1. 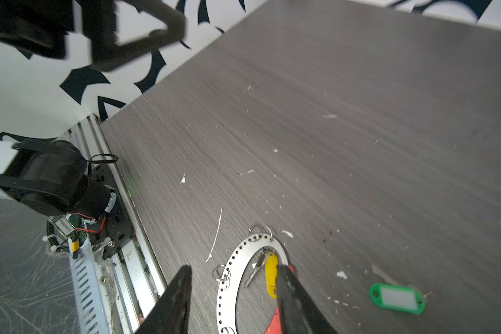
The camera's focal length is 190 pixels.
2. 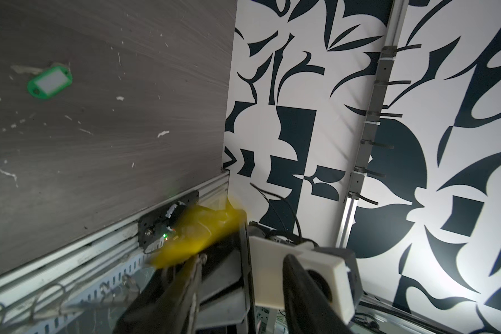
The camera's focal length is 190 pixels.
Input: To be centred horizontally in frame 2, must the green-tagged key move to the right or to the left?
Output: right
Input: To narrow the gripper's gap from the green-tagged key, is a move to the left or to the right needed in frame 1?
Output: right
